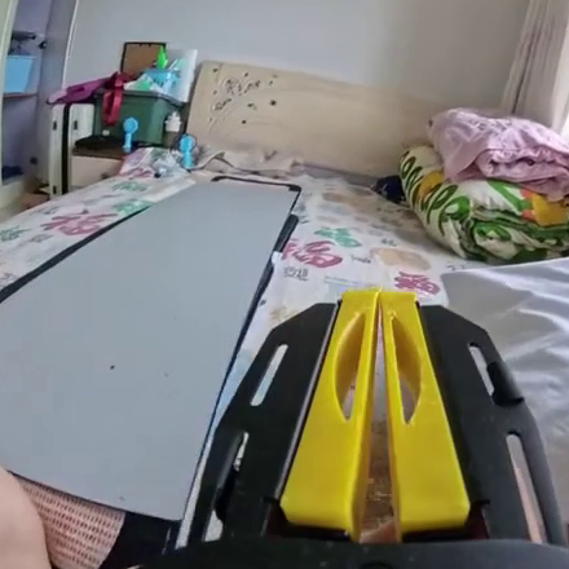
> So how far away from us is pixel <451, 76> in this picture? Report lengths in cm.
The depth is 301 centimetres.
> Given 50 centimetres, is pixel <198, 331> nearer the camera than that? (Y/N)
N.
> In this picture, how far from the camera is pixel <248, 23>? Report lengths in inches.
126 inches.
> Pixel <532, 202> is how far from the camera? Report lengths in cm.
It's 169 centimetres away.
